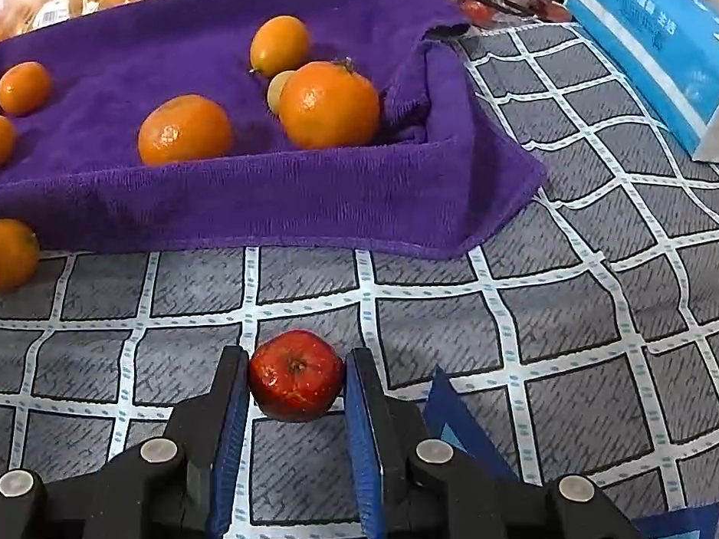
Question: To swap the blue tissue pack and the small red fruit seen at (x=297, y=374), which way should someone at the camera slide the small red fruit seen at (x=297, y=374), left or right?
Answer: right

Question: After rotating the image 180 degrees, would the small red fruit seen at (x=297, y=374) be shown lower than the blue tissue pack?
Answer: no

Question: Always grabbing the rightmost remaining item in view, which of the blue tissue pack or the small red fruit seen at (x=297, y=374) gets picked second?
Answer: the small red fruit

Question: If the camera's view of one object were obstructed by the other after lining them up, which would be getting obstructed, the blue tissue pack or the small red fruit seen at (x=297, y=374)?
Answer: the blue tissue pack

